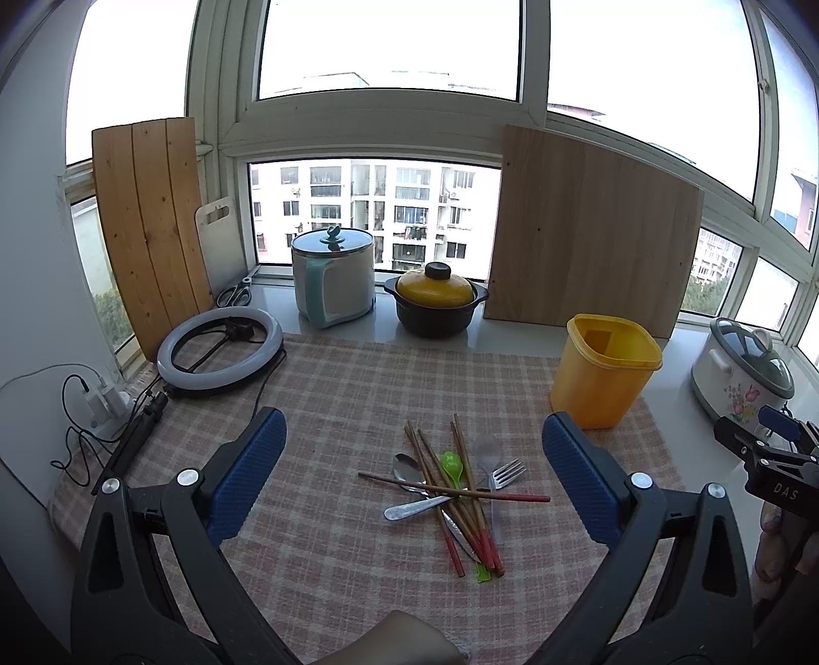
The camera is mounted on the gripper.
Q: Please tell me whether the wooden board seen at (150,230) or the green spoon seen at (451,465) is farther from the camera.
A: I think the wooden board.
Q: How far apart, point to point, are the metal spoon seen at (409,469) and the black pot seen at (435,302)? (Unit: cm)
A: About 29.8 cm.
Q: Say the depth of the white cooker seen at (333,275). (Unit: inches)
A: Maybe 21.6 in.
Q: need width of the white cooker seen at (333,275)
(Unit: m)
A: Best guess: 0.160 m.
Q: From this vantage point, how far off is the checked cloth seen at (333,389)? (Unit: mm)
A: I'd say 463 mm.
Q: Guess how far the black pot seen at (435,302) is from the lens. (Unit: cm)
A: About 55.5 cm.
